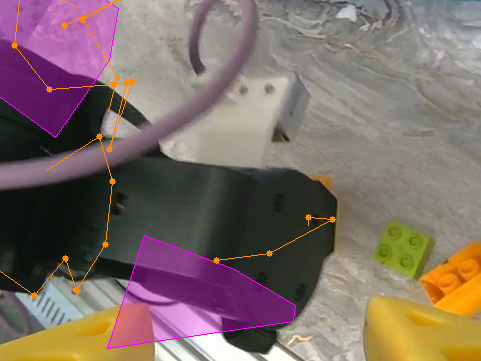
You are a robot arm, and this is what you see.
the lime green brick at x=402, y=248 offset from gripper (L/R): right: 10.5 centimetres
